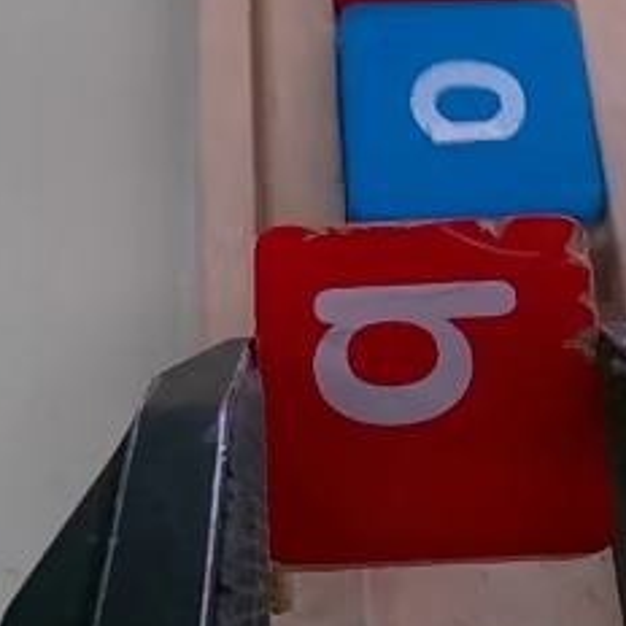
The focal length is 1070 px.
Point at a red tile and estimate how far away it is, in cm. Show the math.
Pixel: (419, 346)
Endpoints: (425, 224), (440, 558)
Apparent size = √((440 - 425)² + (558 - 224)²) = 334 px
Real size ≈ 3.2 cm
Depth = focal length · real size / apparent size = 1070 · 3.2 / 334 = 10.3 cm
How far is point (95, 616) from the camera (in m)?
0.064
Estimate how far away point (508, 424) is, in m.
0.097
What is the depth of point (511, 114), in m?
0.134
